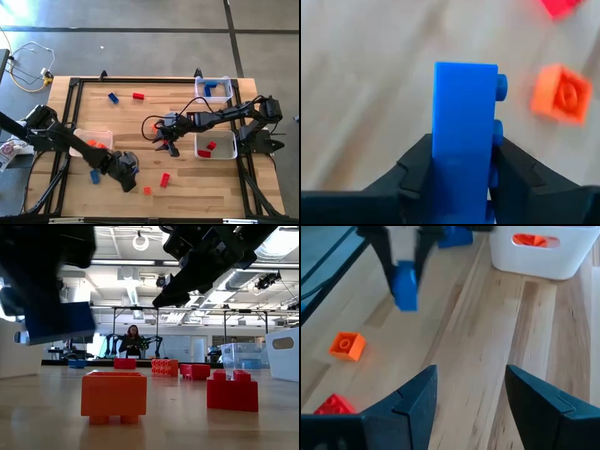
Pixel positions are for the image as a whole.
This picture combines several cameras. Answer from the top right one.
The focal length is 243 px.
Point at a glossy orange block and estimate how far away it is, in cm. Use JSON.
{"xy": [561, 95], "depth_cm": 15.9}
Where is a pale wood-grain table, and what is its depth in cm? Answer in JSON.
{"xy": [310, 78], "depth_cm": 13.3}
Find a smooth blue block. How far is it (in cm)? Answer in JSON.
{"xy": [465, 134], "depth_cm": 8.1}
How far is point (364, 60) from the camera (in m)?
0.142
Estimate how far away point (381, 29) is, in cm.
14.5
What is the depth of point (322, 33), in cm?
13.6
